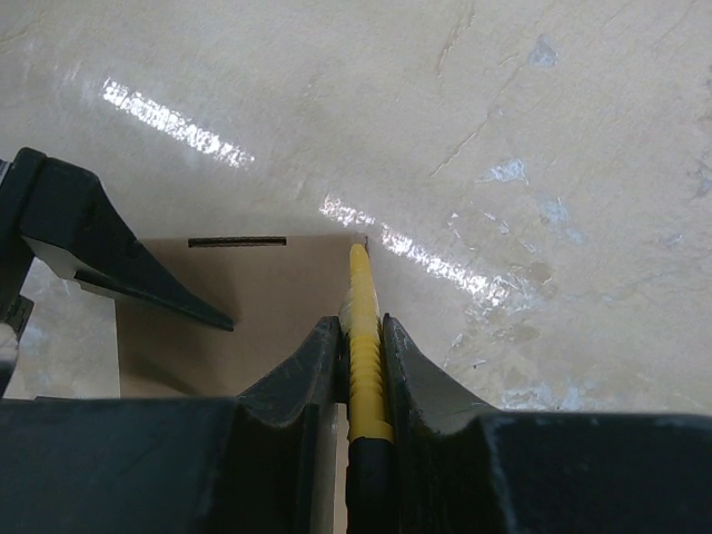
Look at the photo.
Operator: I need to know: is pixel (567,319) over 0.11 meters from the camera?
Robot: Yes
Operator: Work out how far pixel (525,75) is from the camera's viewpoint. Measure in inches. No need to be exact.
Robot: Around 10 inches
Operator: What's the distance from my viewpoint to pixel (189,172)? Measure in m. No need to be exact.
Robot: Around 0.25 meters
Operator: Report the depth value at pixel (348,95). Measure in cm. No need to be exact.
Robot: Around 25 centimeters
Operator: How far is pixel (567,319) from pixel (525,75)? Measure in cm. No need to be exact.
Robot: Around 15 centimeters
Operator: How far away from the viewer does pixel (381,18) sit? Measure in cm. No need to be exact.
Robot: Around 25 centimeters
